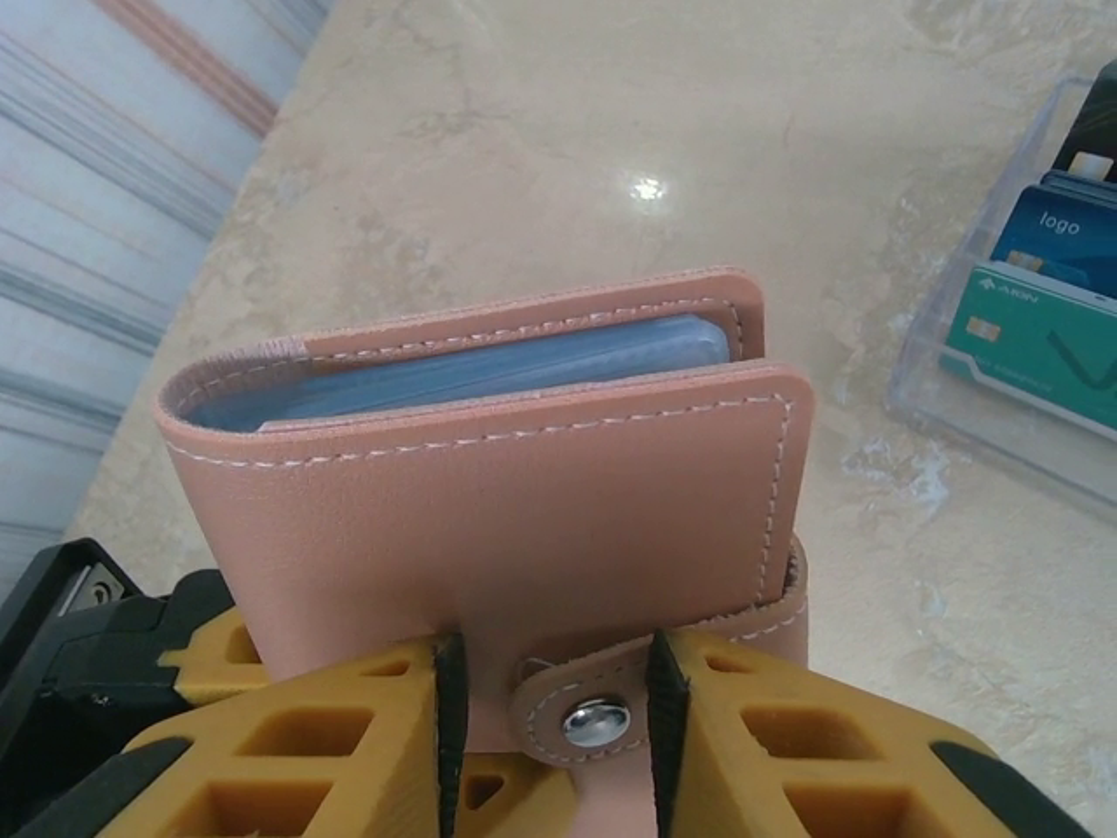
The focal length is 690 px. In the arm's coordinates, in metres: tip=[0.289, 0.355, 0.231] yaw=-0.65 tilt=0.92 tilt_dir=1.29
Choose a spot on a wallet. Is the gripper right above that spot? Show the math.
Wallet: at (552, 524)
Where the gripper would land: (559, 662)
Error right in the image ~ 0.010 m
Error up in the image ~ 0.014 m
Image right, in the arm's axes = (cos(yaw), sin(yaw)) = (cos(-0.65), sin(-0.65)) = (0.796, -0.605)
Image up, in the arm's axes = (-sin(yaw), cos(yaw)) = (0.605, 0.796)
Move = error right * image right + error up * image up = 0.010 * (0.796, -0.605) + 0.014 * (0.605, 0.796) = (0.016, 0.005) m
Goal = tip + move = (0.289, 0.355) + (0.016, 0.005) = (0.305, 0.360) m
Length of the move = sqrt(0.016**2 + 0.005**2) = 0.017 m
Lined up (within 0.02 m)? 0.017 < 0.02, so yes
